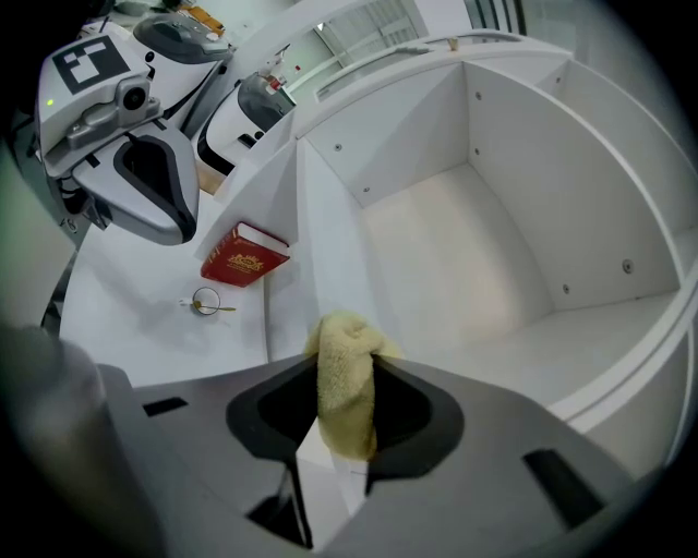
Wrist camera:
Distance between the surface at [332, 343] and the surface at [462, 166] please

About 47.6 centimeters apart.

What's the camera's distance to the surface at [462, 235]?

29.1 centimeters from the camera.

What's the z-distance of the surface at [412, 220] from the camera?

The surface at [412, 220] sits about 35.3 centimeters away.

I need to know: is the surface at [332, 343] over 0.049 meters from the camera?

yes

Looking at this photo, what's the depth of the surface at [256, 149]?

I'd say 41.3 centimeters.

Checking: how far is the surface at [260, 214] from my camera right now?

I'd estimate 35.9 centimeters.

